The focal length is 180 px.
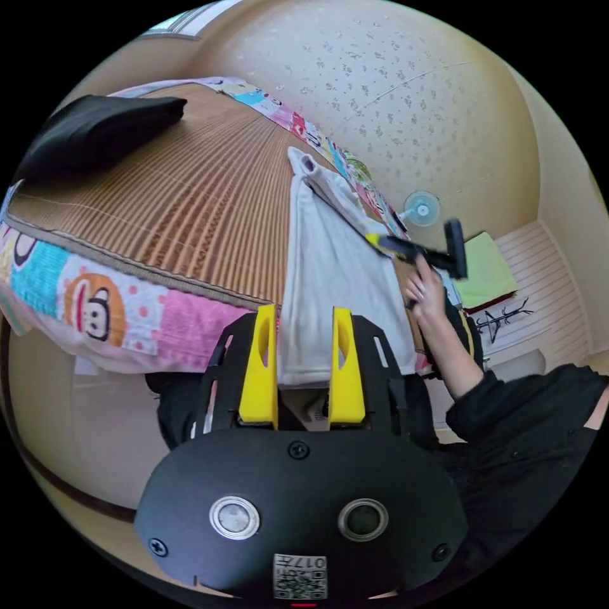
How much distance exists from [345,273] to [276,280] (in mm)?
141

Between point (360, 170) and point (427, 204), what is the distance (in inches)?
27.48

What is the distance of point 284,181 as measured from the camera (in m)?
0.296

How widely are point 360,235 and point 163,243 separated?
1.443 ft

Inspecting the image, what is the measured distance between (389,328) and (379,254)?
0.259 m

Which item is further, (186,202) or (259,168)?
(259,168)

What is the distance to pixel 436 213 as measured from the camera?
1184 millimetres

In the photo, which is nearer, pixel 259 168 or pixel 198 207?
pixel 198 207

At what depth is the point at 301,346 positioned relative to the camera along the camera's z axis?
0.177m

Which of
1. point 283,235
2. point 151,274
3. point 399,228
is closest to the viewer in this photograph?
point 151,274

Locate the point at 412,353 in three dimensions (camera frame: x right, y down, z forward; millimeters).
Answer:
(294, 120, 443)

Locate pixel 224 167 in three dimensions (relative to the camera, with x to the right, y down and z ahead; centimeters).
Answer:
(-12.7, -22.0, 20.4)

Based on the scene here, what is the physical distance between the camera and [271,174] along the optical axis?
27.7cm

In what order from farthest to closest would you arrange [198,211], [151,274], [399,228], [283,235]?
1. [399,228]
2. [283,235]
3. [198,211]
4. [151,274]

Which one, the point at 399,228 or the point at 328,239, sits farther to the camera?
the point at 399,228

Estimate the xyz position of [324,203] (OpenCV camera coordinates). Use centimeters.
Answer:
(3.6, -22.7, 34.2)

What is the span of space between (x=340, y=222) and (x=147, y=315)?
38.3cm

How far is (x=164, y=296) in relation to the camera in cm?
11.6

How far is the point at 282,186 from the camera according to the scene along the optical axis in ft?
0.933

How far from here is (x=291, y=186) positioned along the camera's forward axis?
30.0 centimetres

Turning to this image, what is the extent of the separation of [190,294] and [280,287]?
96mm

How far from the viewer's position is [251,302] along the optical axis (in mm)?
170

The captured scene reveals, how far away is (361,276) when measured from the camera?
34.3 centimetres
